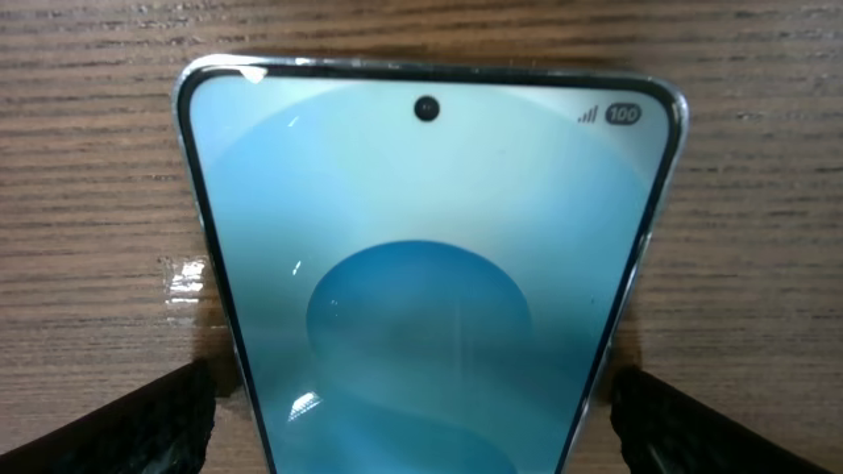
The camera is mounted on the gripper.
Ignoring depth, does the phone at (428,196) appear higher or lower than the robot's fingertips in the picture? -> Higher.
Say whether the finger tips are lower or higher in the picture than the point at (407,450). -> Higher.
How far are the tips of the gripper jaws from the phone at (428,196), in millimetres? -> About 49mm.
